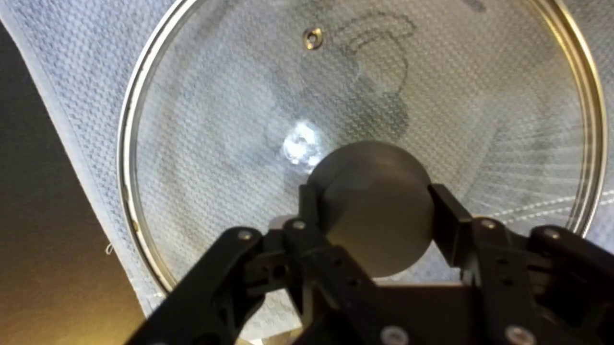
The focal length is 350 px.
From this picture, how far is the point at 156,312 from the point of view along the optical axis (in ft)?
0.28

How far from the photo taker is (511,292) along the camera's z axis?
8.4 cm

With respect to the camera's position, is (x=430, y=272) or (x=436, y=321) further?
(x=430, y=272)

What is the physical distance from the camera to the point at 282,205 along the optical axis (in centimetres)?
25.9

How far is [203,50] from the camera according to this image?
21.9cm

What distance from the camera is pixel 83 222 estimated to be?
260mm

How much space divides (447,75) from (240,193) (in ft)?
0.54

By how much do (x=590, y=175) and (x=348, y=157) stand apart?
147 mm

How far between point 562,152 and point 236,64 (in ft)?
0.79

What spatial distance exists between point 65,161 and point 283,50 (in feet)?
0.56

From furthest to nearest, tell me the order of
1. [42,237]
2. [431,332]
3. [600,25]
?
[42,237] → [600,25] → [431,332]

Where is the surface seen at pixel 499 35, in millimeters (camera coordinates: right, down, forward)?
(123, -90, 228)

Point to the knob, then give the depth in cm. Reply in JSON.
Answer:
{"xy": [379, 225], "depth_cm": 14.8}

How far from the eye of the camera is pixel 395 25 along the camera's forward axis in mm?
221

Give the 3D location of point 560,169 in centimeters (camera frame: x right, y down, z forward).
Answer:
(18.9, -0.3, 26.5)

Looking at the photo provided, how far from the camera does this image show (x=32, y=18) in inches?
8.11

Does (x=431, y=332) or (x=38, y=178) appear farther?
(x=38, y=178)

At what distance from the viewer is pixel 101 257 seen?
0.888 ft
